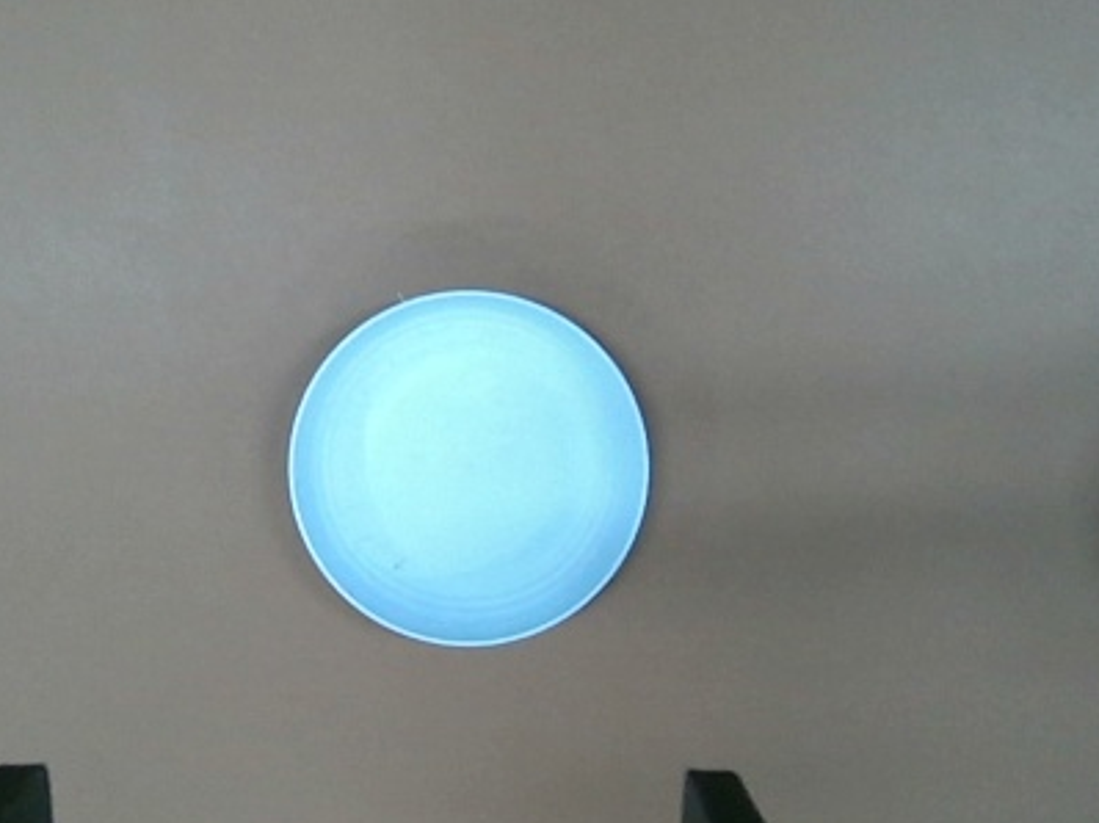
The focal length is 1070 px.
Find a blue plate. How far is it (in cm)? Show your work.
Location: (470, 470)
Edges: (288, 469), (650, 469)
Size in the image = 650 − 288 = 362 px
Real size ≈ 20.1 cm
Depth = focal length × real size ÷ size in the image = 1070 × 20.1 ÷ 362 = 59.4 cm
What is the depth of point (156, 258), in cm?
60.8
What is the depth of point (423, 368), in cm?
60.3
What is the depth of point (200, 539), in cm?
62.4
